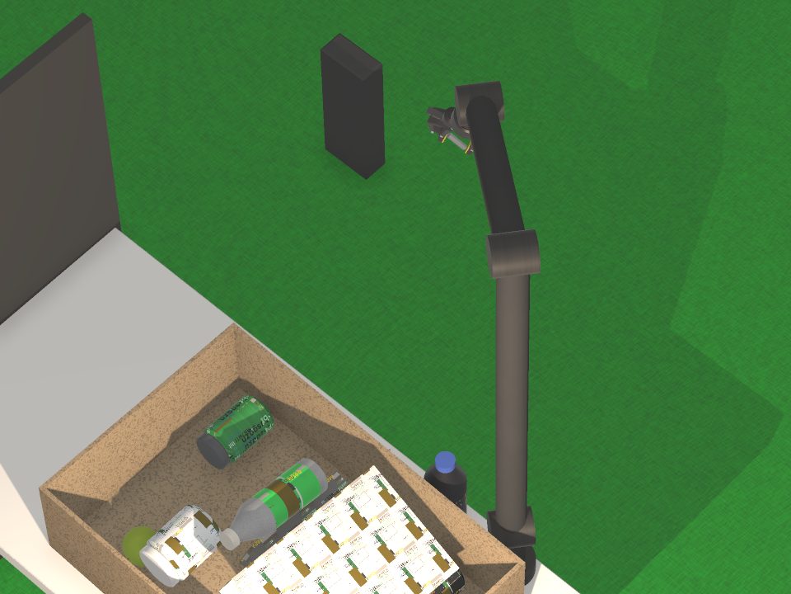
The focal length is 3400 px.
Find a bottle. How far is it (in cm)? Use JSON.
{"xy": [276, 503], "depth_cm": 496.3}
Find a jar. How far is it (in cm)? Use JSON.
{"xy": [235, 431], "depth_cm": 515.3}
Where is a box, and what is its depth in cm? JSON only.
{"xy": [352, 549], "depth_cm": 490.3}
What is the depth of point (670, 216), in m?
6.208
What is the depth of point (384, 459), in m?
5.026
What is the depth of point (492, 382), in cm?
601.4
